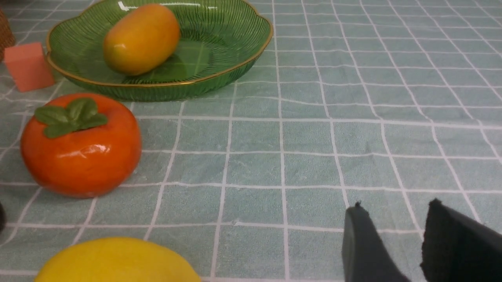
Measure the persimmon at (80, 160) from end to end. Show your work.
Real span: about 8.2 cm
Edge pixels: (80, 93), (80, 197)
Span in pixels = 197 - 93 = 104 px
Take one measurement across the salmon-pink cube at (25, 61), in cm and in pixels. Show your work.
Real span: about 4.7 cm
Edge pixels: (20, 45), (35, 89)
Span in pixels = sqrt((35 - 20)^2 + (89 - 45)^2) = 46 px
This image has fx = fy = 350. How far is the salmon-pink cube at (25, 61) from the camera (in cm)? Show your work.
Depth = focal length * real span / span in pixels = 350 * 4.7 / 46 = 35.8 cm
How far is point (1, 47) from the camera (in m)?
0.427
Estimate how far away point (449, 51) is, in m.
0.471
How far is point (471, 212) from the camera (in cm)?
27.2
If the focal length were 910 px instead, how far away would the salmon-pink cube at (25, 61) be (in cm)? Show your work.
Depth = focal length * real span / span in pixels = 910 * 4.7 / 46 = 93.0 cm
